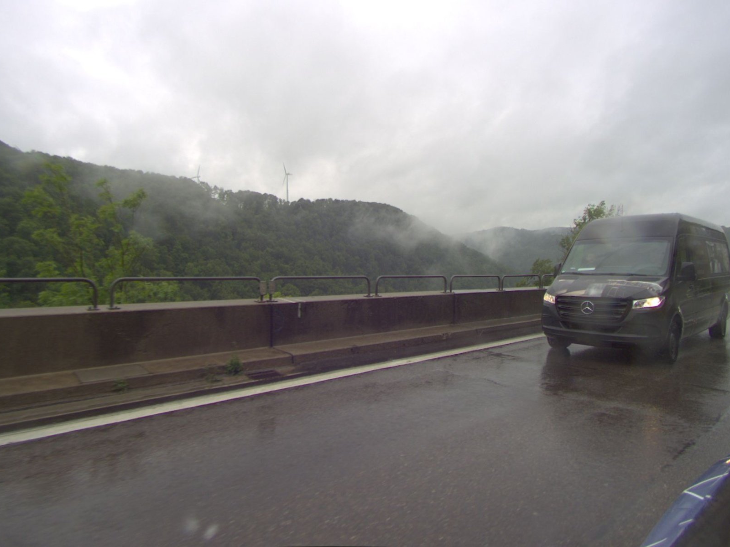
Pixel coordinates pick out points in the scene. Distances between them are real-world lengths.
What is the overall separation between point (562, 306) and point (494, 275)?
4142 millimetres

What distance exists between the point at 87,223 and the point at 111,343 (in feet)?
21.7

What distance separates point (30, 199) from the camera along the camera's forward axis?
9.09m

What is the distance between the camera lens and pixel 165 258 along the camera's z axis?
10543 millimetres

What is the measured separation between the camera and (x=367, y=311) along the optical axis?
8.82 meters

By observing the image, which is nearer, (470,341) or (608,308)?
(608,308)

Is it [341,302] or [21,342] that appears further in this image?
[341,302]

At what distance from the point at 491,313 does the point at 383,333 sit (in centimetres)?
407

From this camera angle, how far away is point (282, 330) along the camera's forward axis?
295 inches

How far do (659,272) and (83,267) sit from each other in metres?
11.7

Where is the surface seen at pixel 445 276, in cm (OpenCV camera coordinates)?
(187, 7, 1080)

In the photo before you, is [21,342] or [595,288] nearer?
[21,342]

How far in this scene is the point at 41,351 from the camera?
16.9 ft

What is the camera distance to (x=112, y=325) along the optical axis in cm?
569

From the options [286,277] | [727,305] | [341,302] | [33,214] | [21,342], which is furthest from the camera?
[727,305]

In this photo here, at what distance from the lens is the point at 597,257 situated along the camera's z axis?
9376 mm

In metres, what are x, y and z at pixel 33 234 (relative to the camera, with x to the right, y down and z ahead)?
(-7.16, -0.80, 9.31)

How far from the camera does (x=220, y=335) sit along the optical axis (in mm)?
6739

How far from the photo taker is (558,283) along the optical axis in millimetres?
8726

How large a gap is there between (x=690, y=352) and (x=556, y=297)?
2574 millimetres

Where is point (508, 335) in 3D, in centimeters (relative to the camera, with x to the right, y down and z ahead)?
(311, 131, 1014)

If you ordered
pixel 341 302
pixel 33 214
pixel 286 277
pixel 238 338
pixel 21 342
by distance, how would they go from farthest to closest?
1. pixel 33 214
2. pixel 341 302
3. pixel 286 277
4. pixel 238 338
5. pixel 21 342

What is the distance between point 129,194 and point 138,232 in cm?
85
